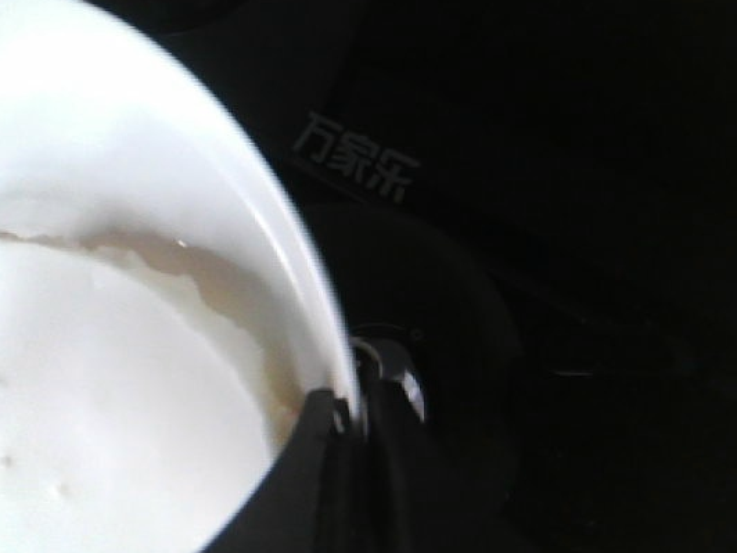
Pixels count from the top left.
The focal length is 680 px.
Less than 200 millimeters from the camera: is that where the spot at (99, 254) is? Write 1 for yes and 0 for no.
1
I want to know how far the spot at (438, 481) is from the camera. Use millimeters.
From the lens, the spot at (438, 481) is about 84 millimeters away.
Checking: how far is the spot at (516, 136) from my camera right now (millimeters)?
The spot at (516, 136) lies at roughly 208 millimeters from the camera.
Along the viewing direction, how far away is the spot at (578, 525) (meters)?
Along the camera's viewing axis, the spot at (578, 525) is 0.191 meters out.
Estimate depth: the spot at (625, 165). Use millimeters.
Looking through the camera, the spot at (625, 165) is about 196 millimeters away.
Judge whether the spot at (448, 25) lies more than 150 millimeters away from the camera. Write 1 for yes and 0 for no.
1
